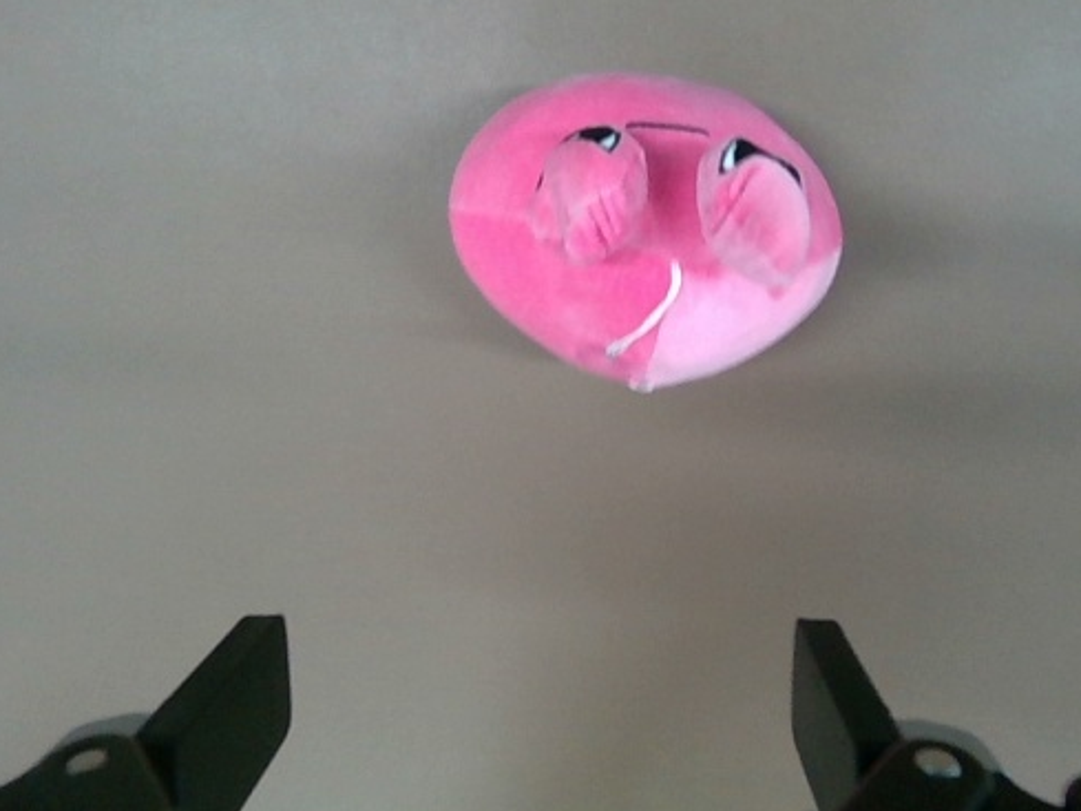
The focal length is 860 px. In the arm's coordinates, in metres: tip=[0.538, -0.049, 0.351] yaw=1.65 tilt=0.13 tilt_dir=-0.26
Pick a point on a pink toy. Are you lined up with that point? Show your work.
Pink toy: at (639, 219)
Going straight down, the gripper lands at: (595, 367)
Gap right in the image ≈ 0.020 m
Gap up in the image ≈ 0.074 m
Image right, in the arm's axes = (cos(yaw), sin(yaw)) = (cos(1.65), sin(1.65)) = (-0.079, 0.997)
Image up, in the arm's axes = (-sin(yaw), cos(yaw)) = (-0.997, -0.079)
Move = gap right · image right + gap up · image up = 0.020 · (-0.079, 0.997) + 0.074 · (-0.997, -0.079) = (-0.075, 0.014) m
Target = tip + move = (0.538, -0.049) + (-0.075, 0.014) = (0.463, -0.035) m
Length of the move = √((-0.075)² + 0.014²) = 0.076 m
Lined up (within 0.02 m)? 0.076 ≥ 0.02, so no
